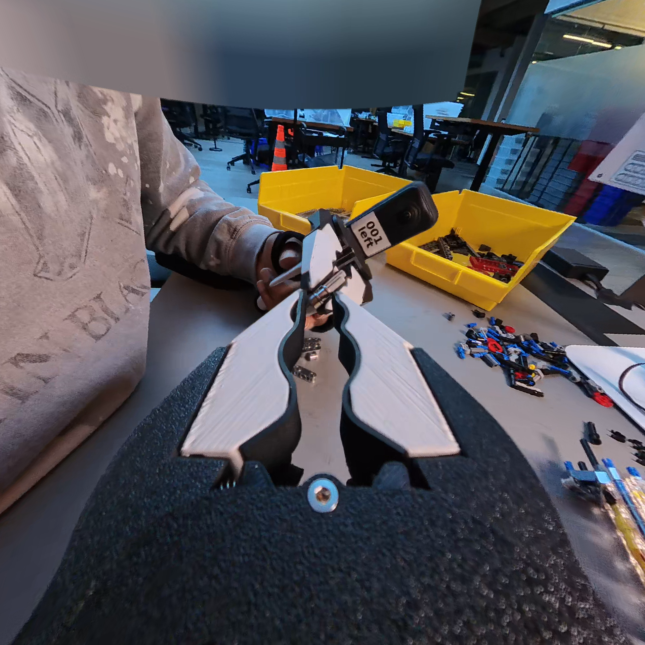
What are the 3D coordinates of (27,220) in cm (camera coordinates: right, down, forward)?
(-18.2, -6.3, 16.7)

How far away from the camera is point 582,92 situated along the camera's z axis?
12.040ft

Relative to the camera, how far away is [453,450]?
0.210 ft

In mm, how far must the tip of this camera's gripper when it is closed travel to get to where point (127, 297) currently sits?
200

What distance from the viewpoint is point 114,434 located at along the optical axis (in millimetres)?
203

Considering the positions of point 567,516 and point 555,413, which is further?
point 555,413

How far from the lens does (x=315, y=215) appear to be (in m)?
0.219

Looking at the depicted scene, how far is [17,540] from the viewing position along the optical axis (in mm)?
151

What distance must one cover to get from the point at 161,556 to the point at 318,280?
0.136 meters

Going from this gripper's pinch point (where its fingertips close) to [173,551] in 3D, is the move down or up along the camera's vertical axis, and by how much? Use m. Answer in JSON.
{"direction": "down", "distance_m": 0.052}

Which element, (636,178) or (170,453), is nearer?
(170,453)

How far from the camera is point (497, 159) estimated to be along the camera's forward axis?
492.5 centimetres

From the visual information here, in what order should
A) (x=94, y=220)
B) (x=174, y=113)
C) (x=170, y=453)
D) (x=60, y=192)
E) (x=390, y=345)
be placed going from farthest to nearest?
(x=174, y=113) → (x=94, y=220) → (x=60, y=192) → (x=390, y=345) → (x=170, y=453)

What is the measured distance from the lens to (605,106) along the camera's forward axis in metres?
3.422

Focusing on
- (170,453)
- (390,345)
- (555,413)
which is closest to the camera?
(170,453)

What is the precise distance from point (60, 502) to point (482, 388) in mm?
347

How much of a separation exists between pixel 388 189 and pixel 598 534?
63.9cm

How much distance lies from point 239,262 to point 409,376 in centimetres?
29.8

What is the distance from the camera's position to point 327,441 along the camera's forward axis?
0.708ft

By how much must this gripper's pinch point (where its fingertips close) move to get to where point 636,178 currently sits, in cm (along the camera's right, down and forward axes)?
(31.1, -12.8, 11.6)

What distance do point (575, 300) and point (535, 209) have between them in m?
0.189

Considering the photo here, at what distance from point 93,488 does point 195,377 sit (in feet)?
0.547

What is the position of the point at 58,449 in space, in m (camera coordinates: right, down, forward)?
(-0.180, 0.087, 0.185)

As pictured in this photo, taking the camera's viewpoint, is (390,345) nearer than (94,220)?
Yes

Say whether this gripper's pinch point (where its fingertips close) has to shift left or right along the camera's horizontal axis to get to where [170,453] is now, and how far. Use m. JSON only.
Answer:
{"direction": "left", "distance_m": 0.035}

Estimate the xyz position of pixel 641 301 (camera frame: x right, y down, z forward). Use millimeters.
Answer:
(1994, -129, 1692)

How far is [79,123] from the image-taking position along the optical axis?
0.195m
